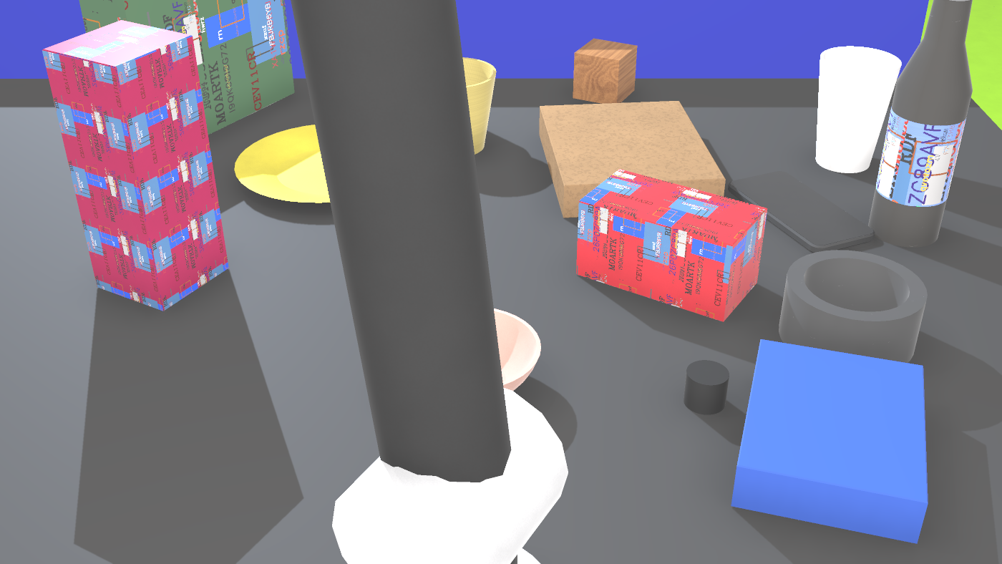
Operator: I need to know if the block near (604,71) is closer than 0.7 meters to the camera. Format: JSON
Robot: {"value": false}
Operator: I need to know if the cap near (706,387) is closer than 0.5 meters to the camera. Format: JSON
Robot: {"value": false}
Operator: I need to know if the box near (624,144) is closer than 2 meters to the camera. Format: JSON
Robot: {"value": true}
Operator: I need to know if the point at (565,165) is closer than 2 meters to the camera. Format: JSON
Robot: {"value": true}
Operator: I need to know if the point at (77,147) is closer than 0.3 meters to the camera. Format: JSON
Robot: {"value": false}
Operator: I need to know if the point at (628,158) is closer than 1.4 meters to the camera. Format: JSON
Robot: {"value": true}
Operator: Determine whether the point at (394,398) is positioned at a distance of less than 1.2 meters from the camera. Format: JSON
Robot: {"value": true}
